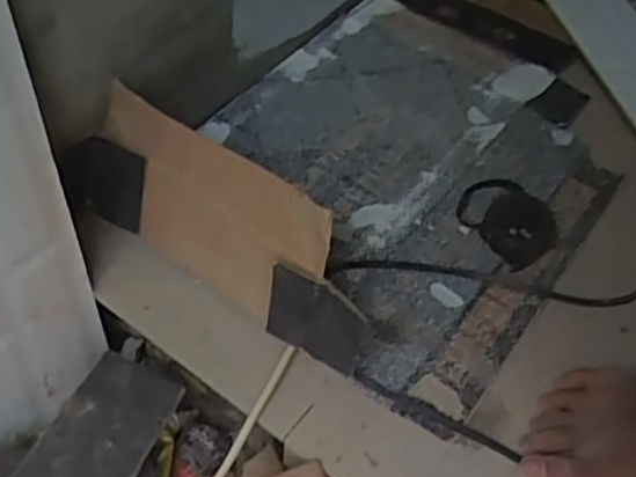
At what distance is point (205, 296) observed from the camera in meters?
0.662

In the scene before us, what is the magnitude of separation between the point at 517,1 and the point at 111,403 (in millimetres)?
712

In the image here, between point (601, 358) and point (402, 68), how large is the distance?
1.344ft

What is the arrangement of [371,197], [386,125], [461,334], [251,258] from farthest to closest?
[386,125]
[371,197]
[461,334]
[251,258]

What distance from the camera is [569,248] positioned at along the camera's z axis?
2.392ft

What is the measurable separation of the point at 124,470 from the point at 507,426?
0.303 metres

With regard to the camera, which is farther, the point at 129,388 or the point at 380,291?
the point at 380,291

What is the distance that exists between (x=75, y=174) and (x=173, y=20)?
172 mm

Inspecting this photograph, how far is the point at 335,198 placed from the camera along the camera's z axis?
28.86 inches

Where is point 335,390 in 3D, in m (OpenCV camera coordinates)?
(0.014, 0.125, 0.616)

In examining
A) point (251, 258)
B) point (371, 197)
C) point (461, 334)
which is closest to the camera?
point (251, 258)

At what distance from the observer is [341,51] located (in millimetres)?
873

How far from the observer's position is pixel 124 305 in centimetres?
63.8

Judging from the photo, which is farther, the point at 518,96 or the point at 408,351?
the point at 518,96

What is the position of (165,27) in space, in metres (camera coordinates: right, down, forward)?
(-0.140, -0.194, 0.668)

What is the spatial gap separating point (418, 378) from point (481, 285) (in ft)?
0.390

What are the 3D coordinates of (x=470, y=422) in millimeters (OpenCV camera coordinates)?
(123, 148, 607)

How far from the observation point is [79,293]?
0.629 meters

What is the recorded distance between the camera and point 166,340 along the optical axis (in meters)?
0.623

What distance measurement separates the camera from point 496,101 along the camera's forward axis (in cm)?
85.8

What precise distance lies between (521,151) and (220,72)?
13.25 inches

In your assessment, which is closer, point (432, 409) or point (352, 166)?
point (432, 409)

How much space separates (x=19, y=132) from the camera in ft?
1.688
